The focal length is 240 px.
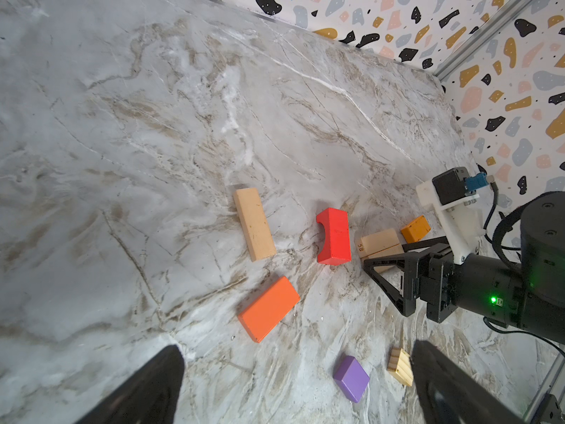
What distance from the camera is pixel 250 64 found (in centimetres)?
36.1

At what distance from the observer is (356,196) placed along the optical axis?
1.196 feet

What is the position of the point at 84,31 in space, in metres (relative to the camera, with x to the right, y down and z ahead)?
(-0.203, -0.174, 0.272)

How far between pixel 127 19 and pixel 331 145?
0.949 feet

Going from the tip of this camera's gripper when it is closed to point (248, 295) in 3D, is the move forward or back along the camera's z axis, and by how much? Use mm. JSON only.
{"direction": "forward", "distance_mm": 156}

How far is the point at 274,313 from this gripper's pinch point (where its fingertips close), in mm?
152

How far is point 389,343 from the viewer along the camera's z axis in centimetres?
29.9

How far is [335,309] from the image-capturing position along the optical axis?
0.930 feet

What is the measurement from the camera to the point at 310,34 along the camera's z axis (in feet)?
1.489

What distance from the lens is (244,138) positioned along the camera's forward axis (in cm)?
31.2

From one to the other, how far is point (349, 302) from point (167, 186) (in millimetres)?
244

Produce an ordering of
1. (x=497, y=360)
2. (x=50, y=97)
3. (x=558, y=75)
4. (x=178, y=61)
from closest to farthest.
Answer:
(x=50, y=97) < (x=178, y=61) < (x=497, y=360) < (x=558, y=75)

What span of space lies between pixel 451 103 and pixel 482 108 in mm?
86

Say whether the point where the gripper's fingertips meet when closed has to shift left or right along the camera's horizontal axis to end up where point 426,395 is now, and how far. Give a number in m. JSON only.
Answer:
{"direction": "right", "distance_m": 0.044}

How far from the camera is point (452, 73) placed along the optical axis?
27.07 inches

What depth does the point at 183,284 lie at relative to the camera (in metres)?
0.227

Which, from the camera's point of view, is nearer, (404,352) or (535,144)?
(404,352)

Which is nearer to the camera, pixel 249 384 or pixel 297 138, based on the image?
pixel 249 384

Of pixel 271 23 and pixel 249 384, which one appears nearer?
pixel 249 384

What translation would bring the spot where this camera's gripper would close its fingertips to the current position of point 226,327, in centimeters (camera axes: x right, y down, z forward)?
(-5.9, 4.8, 13.8)

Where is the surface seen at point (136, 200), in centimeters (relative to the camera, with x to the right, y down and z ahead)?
(-13.6, -0.9, 23.6)

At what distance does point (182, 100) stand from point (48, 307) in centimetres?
22.1

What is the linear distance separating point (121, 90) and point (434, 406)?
339mm

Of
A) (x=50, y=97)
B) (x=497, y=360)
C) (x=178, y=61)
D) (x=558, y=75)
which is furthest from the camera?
(x=558, y=75)

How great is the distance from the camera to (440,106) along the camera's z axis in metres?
0.612

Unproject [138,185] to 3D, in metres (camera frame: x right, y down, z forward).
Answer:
(-0.136, -0.023, 0.242)

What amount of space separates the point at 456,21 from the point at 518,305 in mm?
658
